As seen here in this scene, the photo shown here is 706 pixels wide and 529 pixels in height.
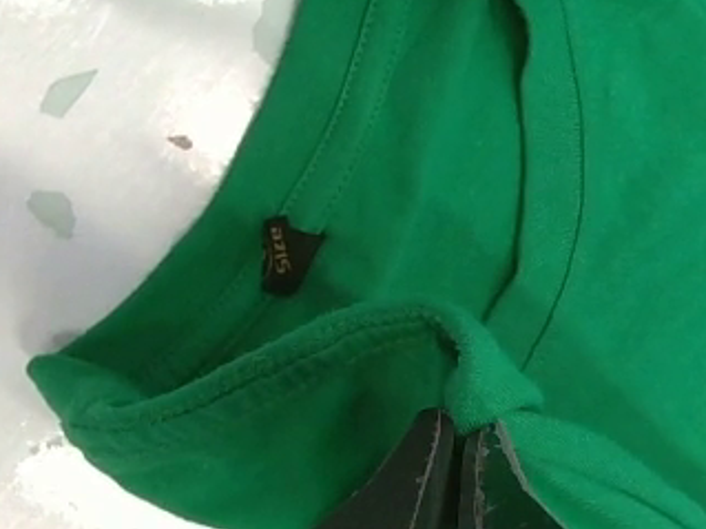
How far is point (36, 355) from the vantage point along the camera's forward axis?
8.10 inches

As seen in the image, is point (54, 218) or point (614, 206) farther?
point (614, 206)

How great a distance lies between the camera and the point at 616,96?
0.777 feet

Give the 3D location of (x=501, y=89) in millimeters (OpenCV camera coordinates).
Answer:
(40, -46, 227)

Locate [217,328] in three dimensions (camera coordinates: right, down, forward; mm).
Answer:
(-32, 16, 216)

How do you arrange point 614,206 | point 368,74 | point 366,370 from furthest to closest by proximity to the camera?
point 614,206 > point 368,74 > point 366,370

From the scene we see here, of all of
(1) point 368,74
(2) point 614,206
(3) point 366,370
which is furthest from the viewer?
(2) point 614,206

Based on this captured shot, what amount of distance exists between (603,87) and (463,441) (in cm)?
14.3

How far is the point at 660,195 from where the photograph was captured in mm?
248

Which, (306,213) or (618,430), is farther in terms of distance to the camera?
(618,430)

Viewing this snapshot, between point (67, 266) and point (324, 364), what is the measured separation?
6.1 cm

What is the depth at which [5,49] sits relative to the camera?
194 mm

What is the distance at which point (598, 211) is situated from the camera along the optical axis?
0.794 feet

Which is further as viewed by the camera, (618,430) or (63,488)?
(618,430)

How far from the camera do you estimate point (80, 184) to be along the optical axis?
0.202 metres

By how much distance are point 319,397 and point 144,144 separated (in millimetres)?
69

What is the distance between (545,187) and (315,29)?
2.93 inches

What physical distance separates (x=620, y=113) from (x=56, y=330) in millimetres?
156

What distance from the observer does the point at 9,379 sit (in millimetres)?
205

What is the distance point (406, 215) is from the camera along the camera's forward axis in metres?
0.223

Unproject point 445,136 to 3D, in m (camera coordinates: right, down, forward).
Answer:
(0.024, -0.033, 0.224)

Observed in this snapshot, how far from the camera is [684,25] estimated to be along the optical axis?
0.784ft

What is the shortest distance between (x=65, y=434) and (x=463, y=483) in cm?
12.2
